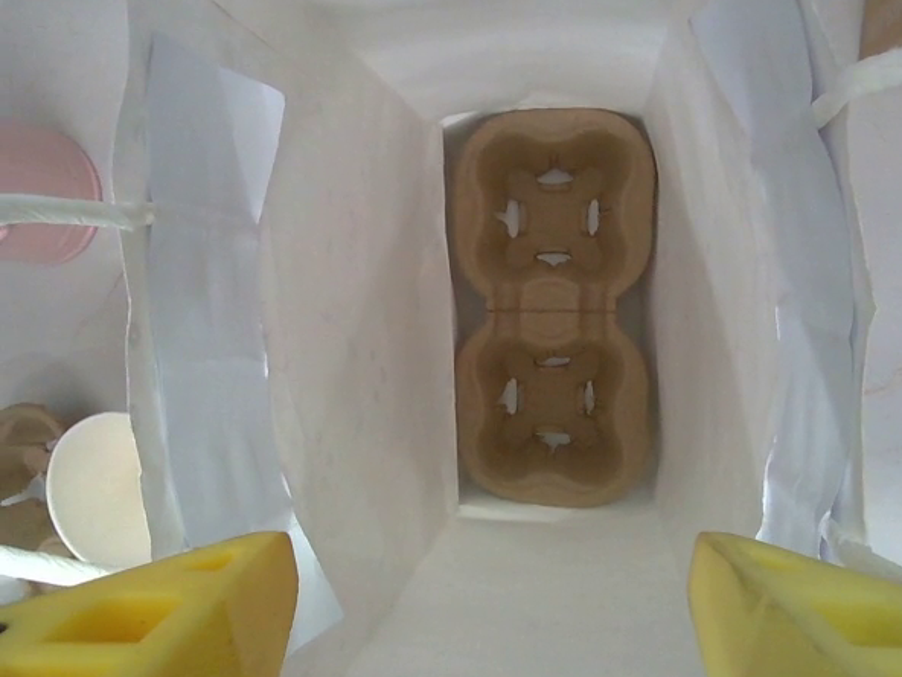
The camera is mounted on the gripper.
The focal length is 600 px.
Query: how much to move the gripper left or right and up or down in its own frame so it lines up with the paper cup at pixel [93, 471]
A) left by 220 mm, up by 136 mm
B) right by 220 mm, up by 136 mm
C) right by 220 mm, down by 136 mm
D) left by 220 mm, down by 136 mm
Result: D)
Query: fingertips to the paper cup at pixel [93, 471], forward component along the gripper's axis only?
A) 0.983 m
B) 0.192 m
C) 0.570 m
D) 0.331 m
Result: B)
